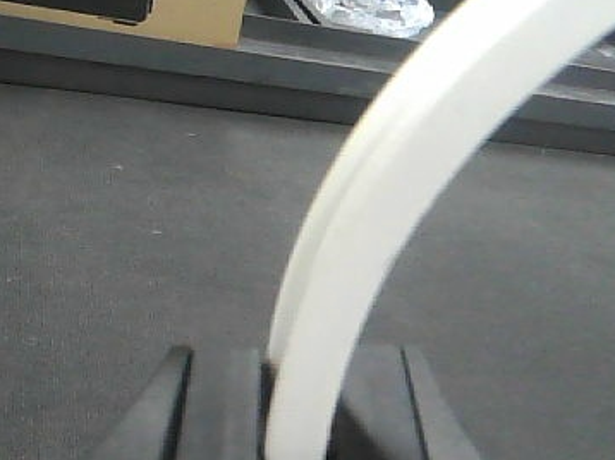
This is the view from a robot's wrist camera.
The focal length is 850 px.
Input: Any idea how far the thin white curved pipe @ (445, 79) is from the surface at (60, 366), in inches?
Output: 20.8 inches
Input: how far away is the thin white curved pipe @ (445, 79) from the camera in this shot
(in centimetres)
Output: 8.7 centimetres
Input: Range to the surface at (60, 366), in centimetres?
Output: 57.2 centimetres
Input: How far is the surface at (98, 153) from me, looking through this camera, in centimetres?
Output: 84.4 centimetres
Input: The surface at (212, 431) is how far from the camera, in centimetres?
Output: 9.4 centimetres
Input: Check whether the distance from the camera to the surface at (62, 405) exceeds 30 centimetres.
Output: yes
